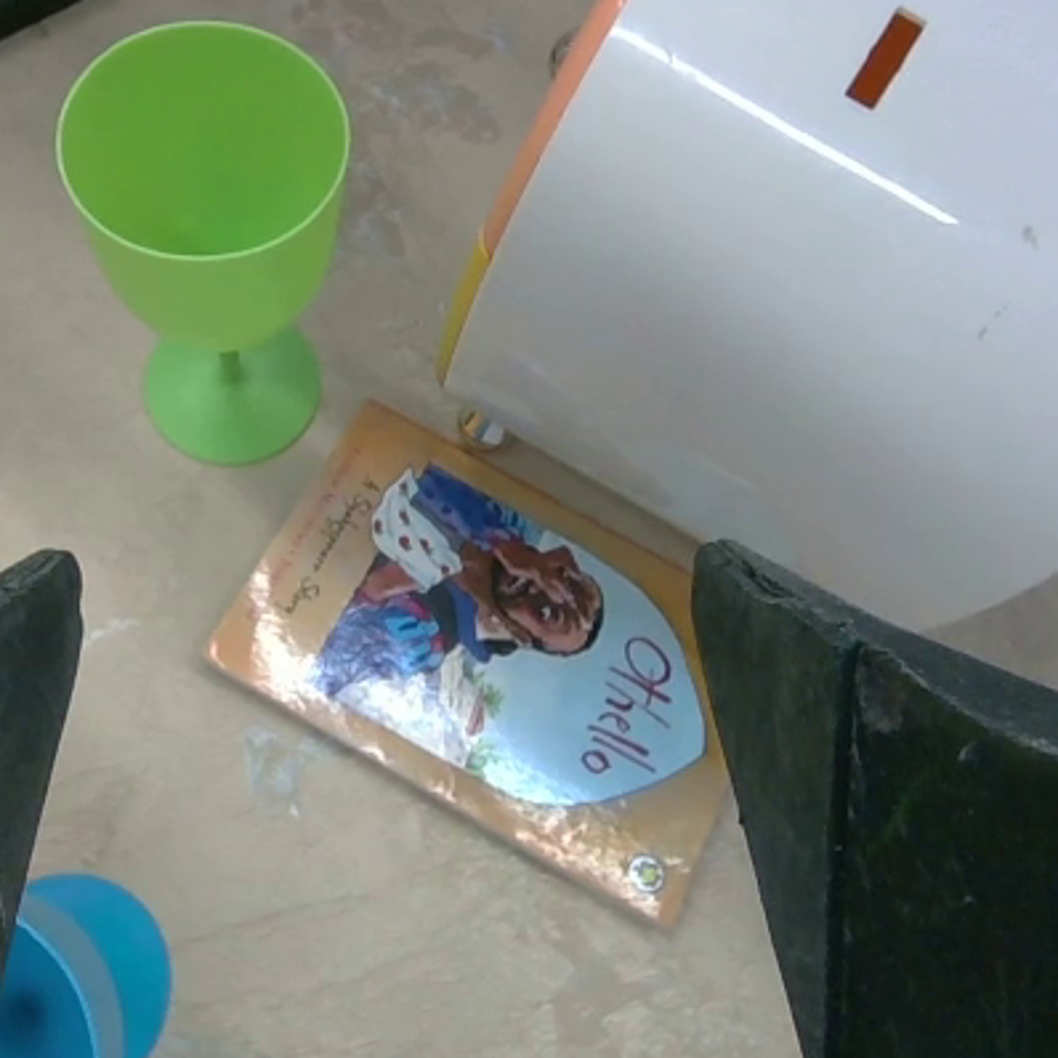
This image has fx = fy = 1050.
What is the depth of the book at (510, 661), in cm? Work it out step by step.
Physical size ≈ 12.8 cm
Opposite edges: (434, 796), (591, 521)
Size in the image = √((591 - 434)² + (796 - 521)²) = 317 px
Depth = focal length × physical size / size in the image = 1050 × 12.8 / 317 = 42.4 cm
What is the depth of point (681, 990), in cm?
37.5
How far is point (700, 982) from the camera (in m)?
0.376
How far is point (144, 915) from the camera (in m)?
0.371
